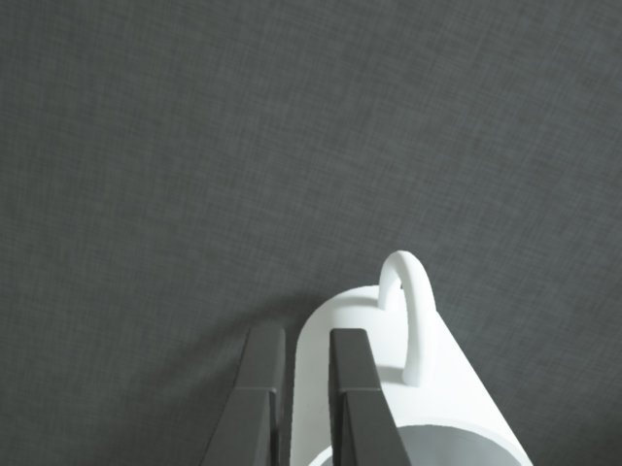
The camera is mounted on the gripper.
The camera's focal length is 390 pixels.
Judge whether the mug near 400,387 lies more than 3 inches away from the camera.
Yes.
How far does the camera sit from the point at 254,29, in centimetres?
17.5 centimetres.
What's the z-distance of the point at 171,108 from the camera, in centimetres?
18.5 centimetres.
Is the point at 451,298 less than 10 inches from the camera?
Yes.
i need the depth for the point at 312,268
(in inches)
8.3 inches.
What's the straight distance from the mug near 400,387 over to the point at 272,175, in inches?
4.5 inches.
